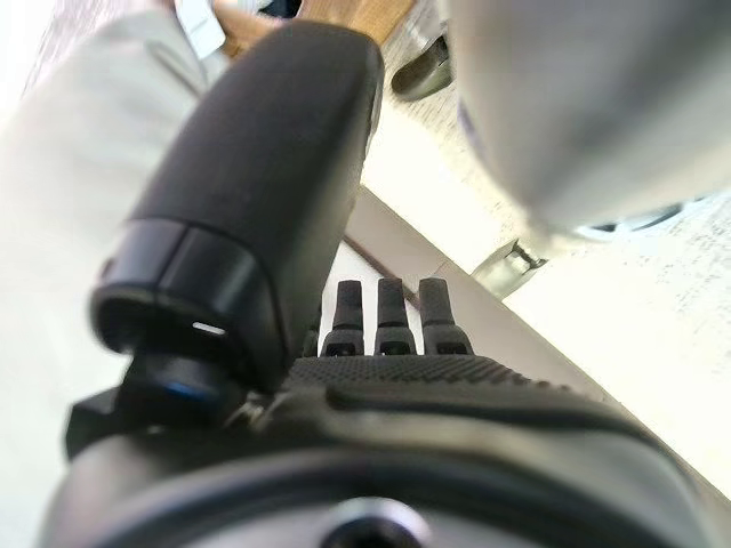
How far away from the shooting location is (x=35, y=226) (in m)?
0.376

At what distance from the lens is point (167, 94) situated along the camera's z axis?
50.5 cm

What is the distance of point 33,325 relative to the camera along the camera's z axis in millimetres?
355

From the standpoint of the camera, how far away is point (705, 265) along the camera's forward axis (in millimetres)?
476

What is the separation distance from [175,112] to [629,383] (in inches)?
30.49

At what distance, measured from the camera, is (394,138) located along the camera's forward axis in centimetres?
64.1

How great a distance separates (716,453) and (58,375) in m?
0.845

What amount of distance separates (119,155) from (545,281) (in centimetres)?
62.6

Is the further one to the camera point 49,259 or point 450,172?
point 450,172

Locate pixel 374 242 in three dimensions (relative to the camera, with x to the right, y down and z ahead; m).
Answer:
(0.051, -0.042, 0.479)

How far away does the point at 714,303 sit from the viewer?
1.553 feet

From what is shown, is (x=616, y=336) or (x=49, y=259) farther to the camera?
(x=616, y=336)

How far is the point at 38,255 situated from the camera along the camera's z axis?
36.7 centimetres

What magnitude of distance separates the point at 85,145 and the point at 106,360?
267mm

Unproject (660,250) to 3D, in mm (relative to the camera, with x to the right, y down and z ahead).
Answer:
(464, -31, 494)

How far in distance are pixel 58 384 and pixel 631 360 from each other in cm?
73.1

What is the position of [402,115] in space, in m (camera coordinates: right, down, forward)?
(0.118, -0.286, 0.630)

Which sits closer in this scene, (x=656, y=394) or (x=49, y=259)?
(x=49, y=259)

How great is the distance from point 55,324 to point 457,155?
0.608m

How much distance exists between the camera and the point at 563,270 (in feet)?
1.764

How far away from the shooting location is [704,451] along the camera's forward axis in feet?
1.587
